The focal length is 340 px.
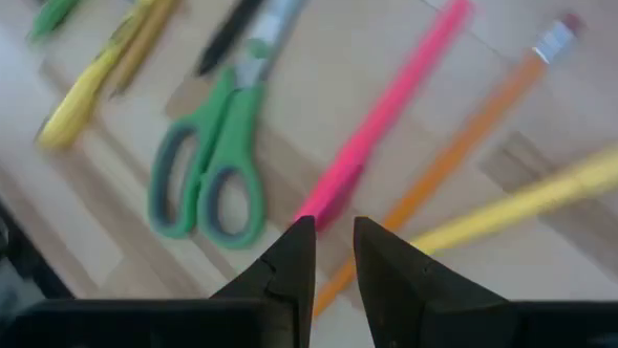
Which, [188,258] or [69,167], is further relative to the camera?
[69,167]

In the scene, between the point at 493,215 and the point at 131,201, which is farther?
the point at 131,201

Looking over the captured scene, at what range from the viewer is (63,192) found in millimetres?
232

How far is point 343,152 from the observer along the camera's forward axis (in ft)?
0.553

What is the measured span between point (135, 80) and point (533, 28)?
0.709 feet

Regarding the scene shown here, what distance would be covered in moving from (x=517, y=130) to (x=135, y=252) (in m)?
0.225

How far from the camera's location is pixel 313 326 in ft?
0.603

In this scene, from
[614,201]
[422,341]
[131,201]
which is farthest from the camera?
[131,201]

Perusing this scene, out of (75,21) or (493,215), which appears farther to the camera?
(75,21)

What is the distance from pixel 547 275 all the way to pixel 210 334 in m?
0.167

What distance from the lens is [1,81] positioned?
0.803 ft

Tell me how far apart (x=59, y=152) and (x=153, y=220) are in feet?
0.301

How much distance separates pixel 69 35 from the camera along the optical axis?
0.736ft

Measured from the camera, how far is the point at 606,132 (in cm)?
14.5

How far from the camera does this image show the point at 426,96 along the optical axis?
16.4 cm

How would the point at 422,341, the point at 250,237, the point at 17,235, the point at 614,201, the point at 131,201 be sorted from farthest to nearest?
the point at 17,235, the point at 131,201, the point at 250,237, the point at 614,201, the point at 422,341

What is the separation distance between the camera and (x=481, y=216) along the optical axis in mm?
157

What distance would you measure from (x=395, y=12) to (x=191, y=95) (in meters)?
0.121

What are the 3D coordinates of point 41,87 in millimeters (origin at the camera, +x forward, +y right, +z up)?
(234, -189, 61)

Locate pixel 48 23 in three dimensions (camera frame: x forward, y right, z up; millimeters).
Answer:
(220, -174, 101)

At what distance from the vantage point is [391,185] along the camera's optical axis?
17.0 centimetres

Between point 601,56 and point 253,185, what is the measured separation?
16.7cm

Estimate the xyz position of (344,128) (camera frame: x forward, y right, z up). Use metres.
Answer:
(0.175, 0.018, 0.023)
